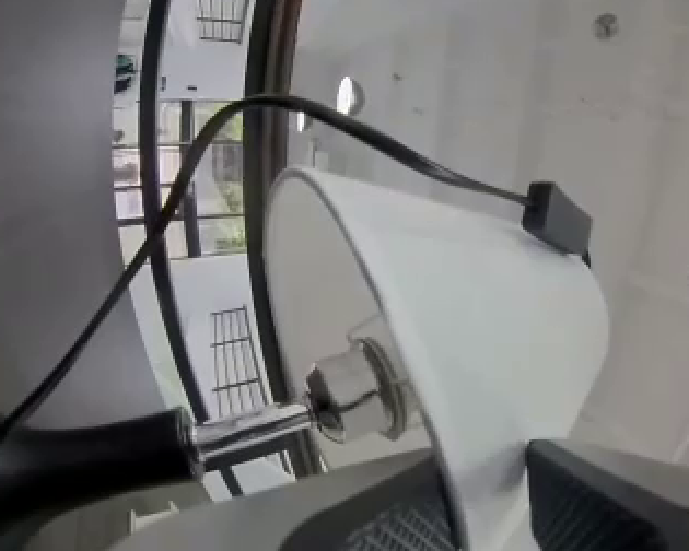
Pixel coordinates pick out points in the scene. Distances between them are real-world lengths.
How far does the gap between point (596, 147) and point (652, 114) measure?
0.527 metres

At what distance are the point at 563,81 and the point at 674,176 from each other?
4.304 ft

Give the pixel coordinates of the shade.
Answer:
(460,324)

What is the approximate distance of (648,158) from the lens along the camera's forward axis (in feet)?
5.293

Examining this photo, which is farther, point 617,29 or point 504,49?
point 504,49

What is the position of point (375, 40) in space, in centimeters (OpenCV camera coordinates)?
(23.2, -366.1, 465.8)

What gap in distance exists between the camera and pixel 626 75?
164.3cm

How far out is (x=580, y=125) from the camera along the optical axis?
2097 millimetres

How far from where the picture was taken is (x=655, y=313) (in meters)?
1.661

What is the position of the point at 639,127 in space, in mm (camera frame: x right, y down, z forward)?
(2037, -1158, 1634)

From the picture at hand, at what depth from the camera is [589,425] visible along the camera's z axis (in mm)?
2253

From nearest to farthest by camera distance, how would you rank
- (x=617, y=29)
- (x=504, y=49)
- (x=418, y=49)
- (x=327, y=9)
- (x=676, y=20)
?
1. (x=676, y=20)
2. (x=617, y=29)
3. (x=504, y=49)
4. (x=418, y=49)
5. (x=327, y=9)

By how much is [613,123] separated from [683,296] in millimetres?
1460

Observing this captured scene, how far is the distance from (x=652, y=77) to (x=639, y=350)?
2.151 metres

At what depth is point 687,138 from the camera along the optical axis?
131.8 centimetres

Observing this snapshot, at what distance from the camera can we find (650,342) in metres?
1.698

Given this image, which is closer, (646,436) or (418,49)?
(646,436)

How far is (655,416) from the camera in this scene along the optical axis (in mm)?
1656
